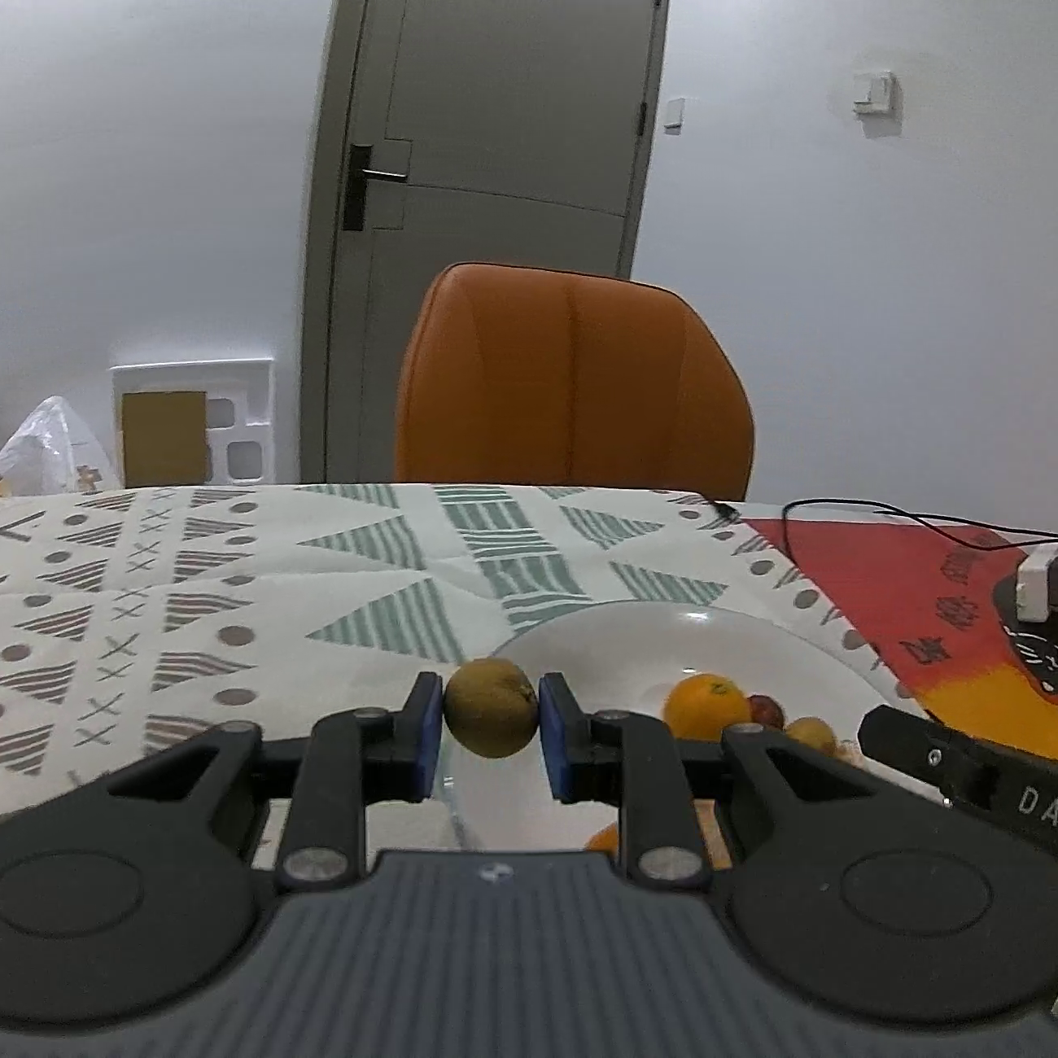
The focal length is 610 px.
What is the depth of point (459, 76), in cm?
122.1
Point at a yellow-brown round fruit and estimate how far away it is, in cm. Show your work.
Location: (488, 692)
Opposite edges: (490, 658), (490, 758)
Size in the image = 758 - 658 = 100 px
Physical size ≈ 2.3 cm
Distance = focal length · physical size / size in the image = 610 · 2.3 / 100 = 14.0 cm
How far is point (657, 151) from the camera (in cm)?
138.0
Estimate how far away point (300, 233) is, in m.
1.342
